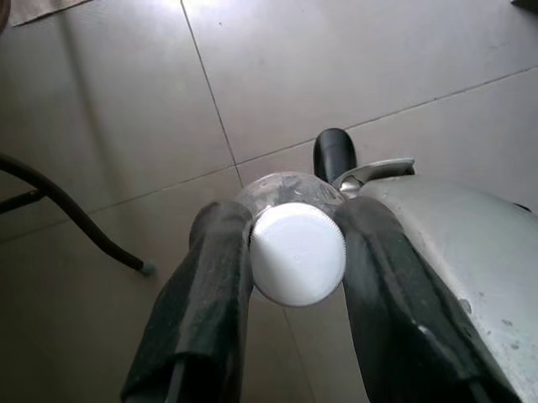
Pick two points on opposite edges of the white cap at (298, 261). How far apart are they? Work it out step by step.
Physical size ≈ 2.8 cm
Edge pixels: (298, 203), (298, 306)
Apparent size = 306 - 203 = 103 px
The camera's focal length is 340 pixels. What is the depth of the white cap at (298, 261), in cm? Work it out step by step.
Distance from the camera = focal length * physical size / apparent size = 340 * 2.8 / 103 = 9.2 cm
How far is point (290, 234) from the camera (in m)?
0.088
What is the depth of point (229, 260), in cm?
6.9
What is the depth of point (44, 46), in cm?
61.5
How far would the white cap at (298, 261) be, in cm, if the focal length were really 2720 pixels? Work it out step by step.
Distance from the camera = focal length * physical size / apparent size = 2720 * 2.8 / 103 = 73.9 cm
